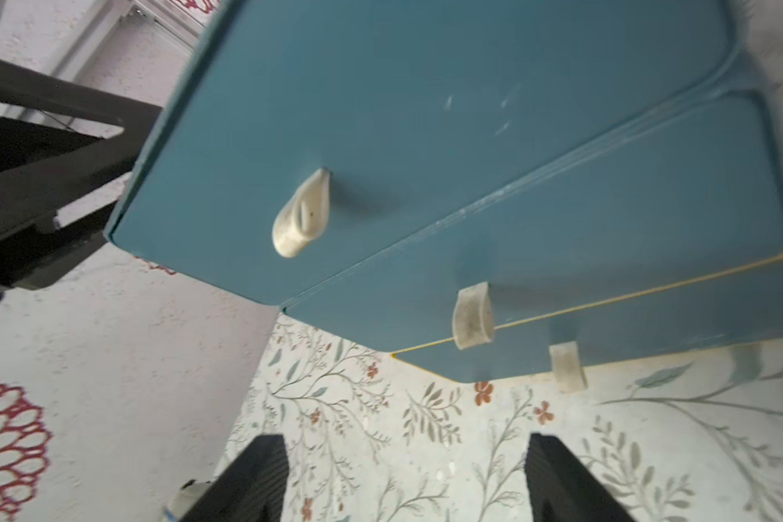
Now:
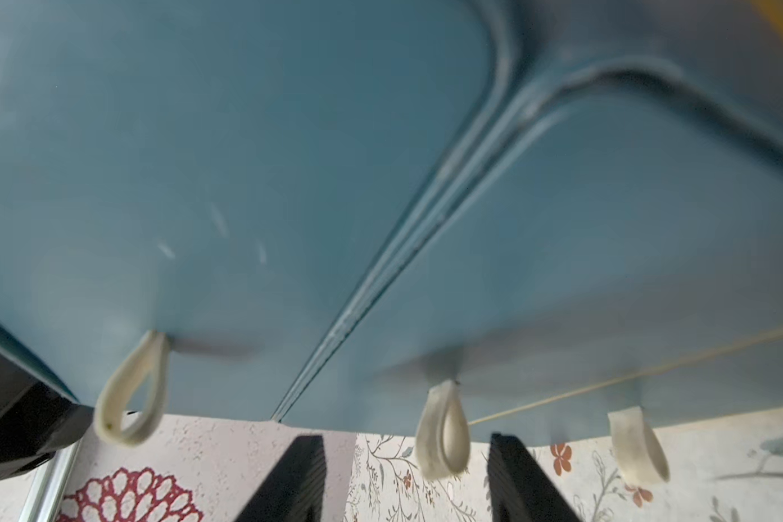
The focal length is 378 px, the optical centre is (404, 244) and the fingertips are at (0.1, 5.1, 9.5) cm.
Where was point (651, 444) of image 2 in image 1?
[579, 365]
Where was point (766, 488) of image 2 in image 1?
[632, 407]
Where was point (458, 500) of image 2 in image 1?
[373, 430]
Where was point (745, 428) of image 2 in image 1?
[625, 371]
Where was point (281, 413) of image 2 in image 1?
[298, 298]
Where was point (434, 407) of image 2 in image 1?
[473, 301]
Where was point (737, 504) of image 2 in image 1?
[612, 418]
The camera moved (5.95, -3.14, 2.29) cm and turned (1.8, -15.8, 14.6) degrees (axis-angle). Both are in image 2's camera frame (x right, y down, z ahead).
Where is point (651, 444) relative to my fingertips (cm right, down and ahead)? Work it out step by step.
Same point in image 1: (579, 365)
Lens distortion: small
Without the rotation = (579, 365) rotated by (-1.8, 15.8, -14.6) degrees = (765, 331)
Parallax in x = 765 - 651 = 114 px
Pixels from centre = 765 - 404 = 361 px
Depth = (focal length * move right - pixels from centre * move ahead) / parallax = (378 * 5.95 - 361 * 2.29) / 114 = (2249.1 - 826.69) / 114 = 1422.41 / 114 = 12.5 cm
Right of the camera ~ 8.2 cm
Down from the camera ~ 6.2 cm
Offset = (right, down, depth) - fingertips = (8.2, 6.2, 12.5) - (0.1, 5.1, 9.5) = (8.1, 1.1, 3.0) cm
If I closed now, would that point be between the fingertips? no
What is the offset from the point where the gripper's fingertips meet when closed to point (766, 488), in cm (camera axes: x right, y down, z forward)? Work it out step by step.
Same point in image 1: (632, 407)
Lens distortion: small
Without the rotation = (632, 407) rotated by (-1.8, 15.8, -14.6) degrees = (863, 371)
Parallax in y = 371 - 488 = -117 px
Pixels from centre = 371 - 244 = 127 px
Depth = (focal length * move down - pixels from centre * move ahead) / parallax = (378 * (-3.14) - 127 * 2.29) / (-117) = (-1186.92 - 290.83) / (-117) = -1477.75 / (-117) = 12.6 cm
Right of the camera ~ 12.1 cm
Down from the camera ~ 7.6 cm
Offset = (right, down, depth) - fingertips = (12.1, 7.6, 12.6) - (0.1, 5.1, 9.5) = (12.0, 2.5, 3.1) cm
If I closed now, would that point be between the fingertips? no
